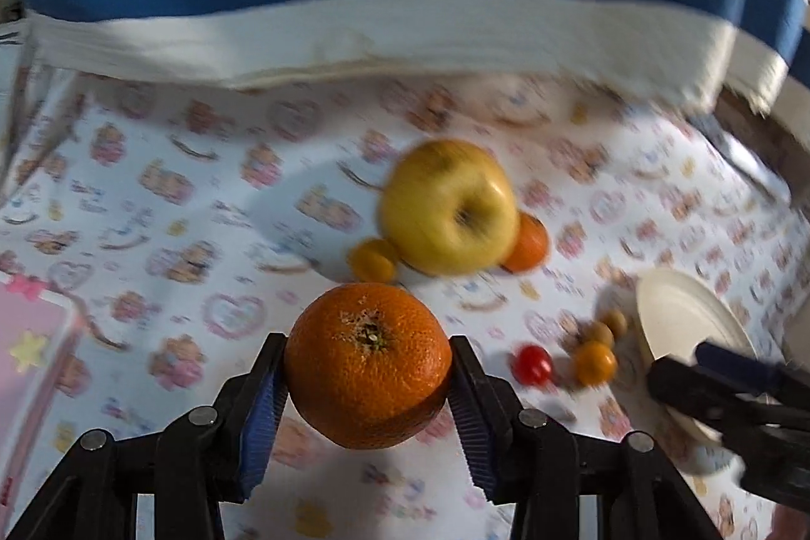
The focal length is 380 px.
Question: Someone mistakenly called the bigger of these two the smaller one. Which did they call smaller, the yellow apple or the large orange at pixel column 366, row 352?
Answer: the yellow apple

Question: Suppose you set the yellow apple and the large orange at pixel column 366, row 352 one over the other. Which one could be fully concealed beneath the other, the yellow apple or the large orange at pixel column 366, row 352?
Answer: the large orange

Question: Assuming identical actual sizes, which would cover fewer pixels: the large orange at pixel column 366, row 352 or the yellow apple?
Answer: the yellow apple

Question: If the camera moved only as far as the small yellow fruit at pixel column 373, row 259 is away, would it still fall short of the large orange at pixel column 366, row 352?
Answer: no

